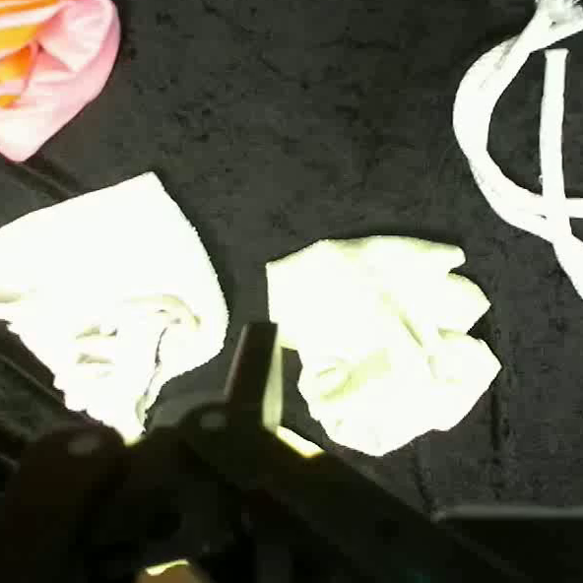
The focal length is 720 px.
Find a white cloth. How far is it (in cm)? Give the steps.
Position in the image: (93, 273)
Edges: (18, 219), (181, 373)
Span in pixels = √((181 - 18)² + (373 - 219)²) = 224 px
Real span ≈ 16.0 cm
Distance from the camera = focal length × real span / span in pixels = 720 × 16.0 / 224 = 51.4 cm
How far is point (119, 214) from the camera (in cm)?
51.1
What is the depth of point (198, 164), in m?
0.504
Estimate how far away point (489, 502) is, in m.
0.670
